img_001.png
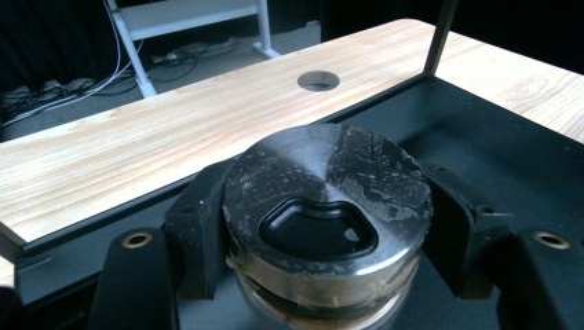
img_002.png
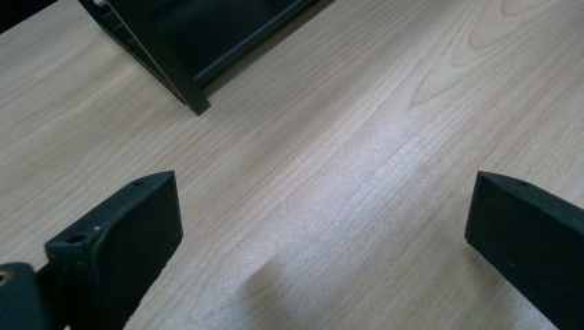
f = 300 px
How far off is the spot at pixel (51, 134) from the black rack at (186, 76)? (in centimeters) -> 10 centimetres
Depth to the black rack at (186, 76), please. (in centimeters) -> 12 centimetres
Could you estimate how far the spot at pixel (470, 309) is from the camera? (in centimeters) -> 7 centimetres
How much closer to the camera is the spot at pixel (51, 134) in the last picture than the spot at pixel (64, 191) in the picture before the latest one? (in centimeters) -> 7 centimetres
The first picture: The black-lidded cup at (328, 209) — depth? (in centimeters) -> 7 centimetres
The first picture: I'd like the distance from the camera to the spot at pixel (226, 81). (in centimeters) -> 34 centimetres
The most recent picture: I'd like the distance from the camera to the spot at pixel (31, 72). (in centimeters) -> 22 centimetres
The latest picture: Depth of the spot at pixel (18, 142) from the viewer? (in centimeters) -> 16 centimetres
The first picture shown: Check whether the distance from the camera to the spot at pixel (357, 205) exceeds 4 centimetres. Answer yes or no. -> Yes
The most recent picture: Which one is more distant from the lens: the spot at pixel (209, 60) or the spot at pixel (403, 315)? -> The spot at pixel (209, 60)
